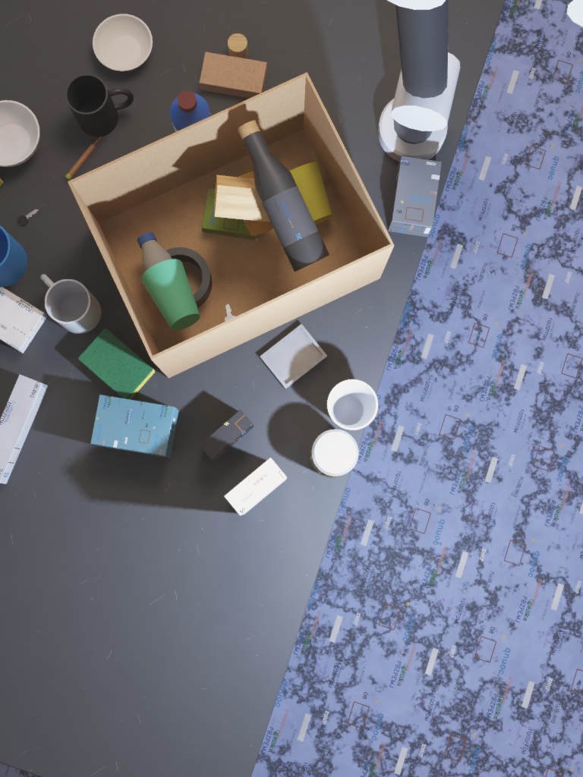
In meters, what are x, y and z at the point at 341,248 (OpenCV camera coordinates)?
(0.086, -0.241, 1.677)

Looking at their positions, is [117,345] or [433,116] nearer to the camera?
[433,116]

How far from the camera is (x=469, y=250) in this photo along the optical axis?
8.016 ft

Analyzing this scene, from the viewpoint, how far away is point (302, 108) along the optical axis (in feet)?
5.265

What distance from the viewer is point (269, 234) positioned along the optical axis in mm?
1679

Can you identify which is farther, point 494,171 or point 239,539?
point 494,171

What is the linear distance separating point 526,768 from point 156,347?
4.616 ft

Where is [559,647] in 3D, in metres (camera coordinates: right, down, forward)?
(0.642, 0.622, 2.334)

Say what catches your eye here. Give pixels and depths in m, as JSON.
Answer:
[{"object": "mug", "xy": [71, 305], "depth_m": 1.661}, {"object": "cylinder", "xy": [237, 45], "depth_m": 1.683}]

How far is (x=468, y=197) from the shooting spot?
2.459 metres

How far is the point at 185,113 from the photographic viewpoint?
156.5 centimetres

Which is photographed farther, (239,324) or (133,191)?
(133,191)

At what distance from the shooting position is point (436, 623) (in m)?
2.338

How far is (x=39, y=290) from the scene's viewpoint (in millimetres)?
1668

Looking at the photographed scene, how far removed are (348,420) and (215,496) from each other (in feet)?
0.843

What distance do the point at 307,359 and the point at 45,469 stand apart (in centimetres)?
47.8

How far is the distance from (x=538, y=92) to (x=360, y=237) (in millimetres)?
1103

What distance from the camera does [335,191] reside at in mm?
1674
